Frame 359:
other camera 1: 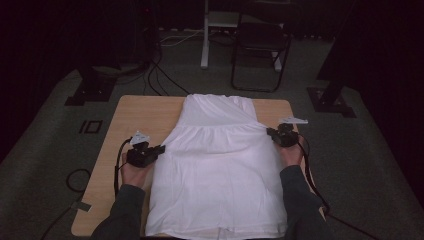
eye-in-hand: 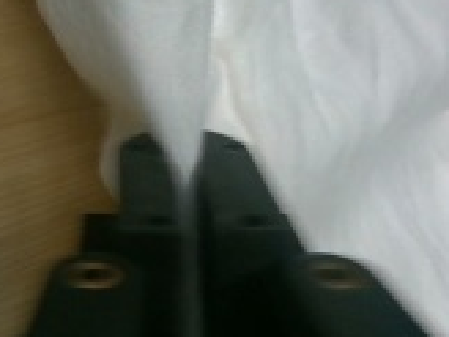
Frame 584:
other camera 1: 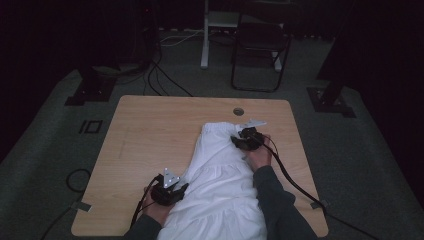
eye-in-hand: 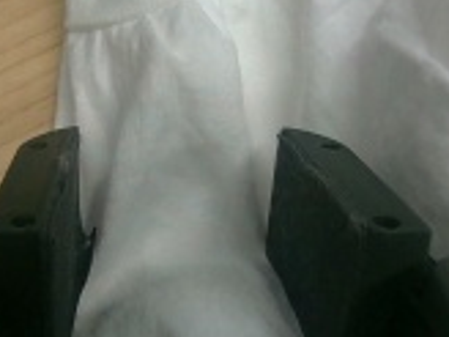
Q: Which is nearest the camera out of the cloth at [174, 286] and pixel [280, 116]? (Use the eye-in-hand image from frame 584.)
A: cloth at [174, 286]
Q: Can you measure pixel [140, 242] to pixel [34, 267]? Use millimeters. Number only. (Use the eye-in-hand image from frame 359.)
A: 118
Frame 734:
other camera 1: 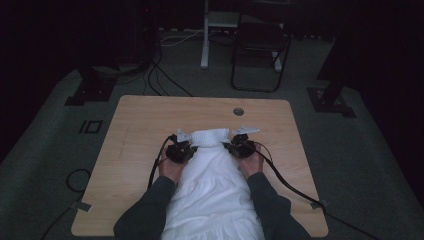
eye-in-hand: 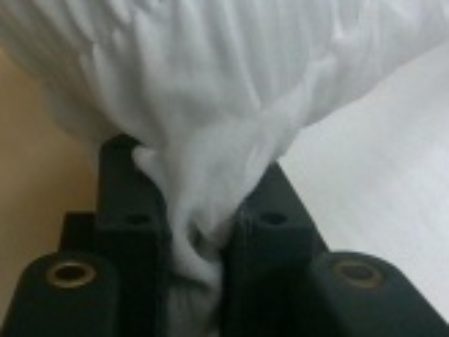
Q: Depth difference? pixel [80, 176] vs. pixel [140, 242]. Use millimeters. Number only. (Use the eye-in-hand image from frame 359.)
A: 131
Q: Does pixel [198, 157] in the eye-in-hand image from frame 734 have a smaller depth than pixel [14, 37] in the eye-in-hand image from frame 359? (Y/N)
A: Y
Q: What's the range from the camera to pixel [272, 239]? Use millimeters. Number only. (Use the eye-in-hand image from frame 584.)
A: 99
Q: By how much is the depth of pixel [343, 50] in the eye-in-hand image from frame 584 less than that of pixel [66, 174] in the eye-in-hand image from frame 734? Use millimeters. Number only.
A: 34
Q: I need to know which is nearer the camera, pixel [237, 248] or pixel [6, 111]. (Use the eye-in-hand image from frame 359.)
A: pixel [237, 248]
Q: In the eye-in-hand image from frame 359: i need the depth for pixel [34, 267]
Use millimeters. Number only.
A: 186
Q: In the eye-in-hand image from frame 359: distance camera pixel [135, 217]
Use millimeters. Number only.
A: 84
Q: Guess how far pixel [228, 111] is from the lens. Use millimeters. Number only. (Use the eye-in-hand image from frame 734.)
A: 92
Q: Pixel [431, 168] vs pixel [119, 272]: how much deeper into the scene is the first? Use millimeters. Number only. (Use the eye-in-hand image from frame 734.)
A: 108
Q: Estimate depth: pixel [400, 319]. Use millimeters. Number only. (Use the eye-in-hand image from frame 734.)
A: 68
